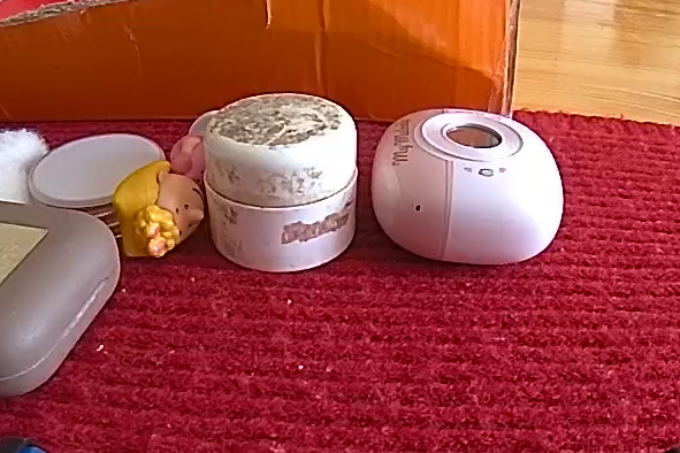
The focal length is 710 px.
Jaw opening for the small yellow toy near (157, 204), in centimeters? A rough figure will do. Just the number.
2

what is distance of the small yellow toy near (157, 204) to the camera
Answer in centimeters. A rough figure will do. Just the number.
16

